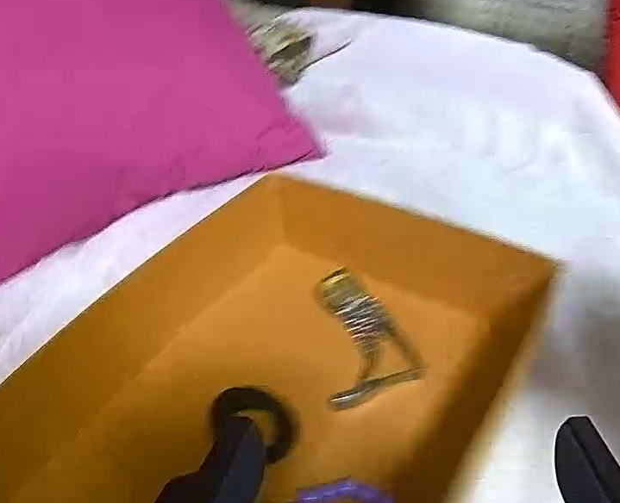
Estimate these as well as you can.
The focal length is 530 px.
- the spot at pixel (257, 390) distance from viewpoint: 10.5 in
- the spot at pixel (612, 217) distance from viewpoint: 16.1 in
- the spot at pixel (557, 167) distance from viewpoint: 19.3 in
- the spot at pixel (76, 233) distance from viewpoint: 15.8 in
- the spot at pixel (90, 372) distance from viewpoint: 10.4 in
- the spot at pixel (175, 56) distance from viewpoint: 17.9 in
